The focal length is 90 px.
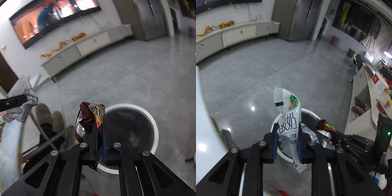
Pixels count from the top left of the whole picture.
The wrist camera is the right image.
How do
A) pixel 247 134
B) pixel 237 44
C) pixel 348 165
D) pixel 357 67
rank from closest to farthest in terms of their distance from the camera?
1. pixel 348 165
2. pixel 247 134
3. pixel 237 44
4. pixel 357 67

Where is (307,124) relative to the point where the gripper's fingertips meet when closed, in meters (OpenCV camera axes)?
(0.079, 0.097, 0.339)

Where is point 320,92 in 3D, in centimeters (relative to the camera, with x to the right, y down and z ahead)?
(27.2, -6.1, 93.8)

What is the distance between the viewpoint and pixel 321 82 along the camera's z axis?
3.441ft

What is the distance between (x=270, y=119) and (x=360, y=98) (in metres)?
0.89

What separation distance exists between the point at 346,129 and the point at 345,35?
3.65 meters

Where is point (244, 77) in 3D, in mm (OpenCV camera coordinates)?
(-484, -212, 803)

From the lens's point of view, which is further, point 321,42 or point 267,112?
point 321,42

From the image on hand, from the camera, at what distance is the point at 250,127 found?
548 millimetres

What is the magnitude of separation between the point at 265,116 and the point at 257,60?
0.75m

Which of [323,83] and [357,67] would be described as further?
[357,67]

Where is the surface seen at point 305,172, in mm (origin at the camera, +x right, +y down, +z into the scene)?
(87, 483, 454)

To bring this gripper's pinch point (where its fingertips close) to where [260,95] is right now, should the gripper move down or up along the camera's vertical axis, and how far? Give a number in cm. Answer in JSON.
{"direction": "up", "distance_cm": 6.5}

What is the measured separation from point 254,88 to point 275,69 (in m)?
0.36

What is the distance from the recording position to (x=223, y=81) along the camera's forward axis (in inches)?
27.89

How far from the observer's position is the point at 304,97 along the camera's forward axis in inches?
32.65

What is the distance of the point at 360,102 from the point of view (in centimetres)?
76.7

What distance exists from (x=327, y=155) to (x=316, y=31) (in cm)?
279.0

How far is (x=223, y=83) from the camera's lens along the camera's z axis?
0.69 meters

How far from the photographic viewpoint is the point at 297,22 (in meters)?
1.39

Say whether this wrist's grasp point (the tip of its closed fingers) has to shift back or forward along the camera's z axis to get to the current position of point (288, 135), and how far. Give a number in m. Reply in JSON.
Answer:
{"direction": "back", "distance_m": 0.037}

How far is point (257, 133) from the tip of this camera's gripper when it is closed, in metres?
0.51

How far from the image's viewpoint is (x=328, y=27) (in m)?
2.65

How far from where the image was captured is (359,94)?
0.78m

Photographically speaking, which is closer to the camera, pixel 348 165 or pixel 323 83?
pixel 348 165

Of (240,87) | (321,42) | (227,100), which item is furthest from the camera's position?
(321,42)

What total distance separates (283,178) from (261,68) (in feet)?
3.31
